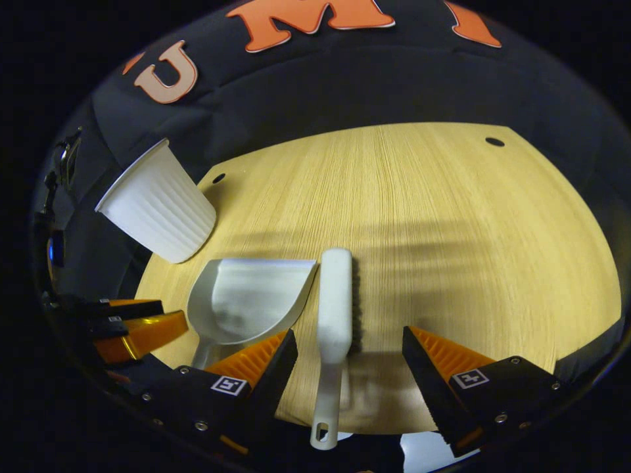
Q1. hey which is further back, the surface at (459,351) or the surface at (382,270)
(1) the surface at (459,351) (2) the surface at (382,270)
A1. (2)

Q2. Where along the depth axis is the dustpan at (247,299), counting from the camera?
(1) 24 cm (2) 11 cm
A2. (1)

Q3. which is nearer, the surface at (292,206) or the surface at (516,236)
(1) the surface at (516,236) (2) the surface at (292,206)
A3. (1)

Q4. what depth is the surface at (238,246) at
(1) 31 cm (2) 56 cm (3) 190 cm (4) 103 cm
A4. (1)

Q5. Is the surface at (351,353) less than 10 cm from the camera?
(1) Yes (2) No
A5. (2)

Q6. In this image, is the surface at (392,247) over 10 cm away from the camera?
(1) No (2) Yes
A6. (2)

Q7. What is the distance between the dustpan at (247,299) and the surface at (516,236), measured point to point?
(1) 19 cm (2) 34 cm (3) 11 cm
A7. (2)

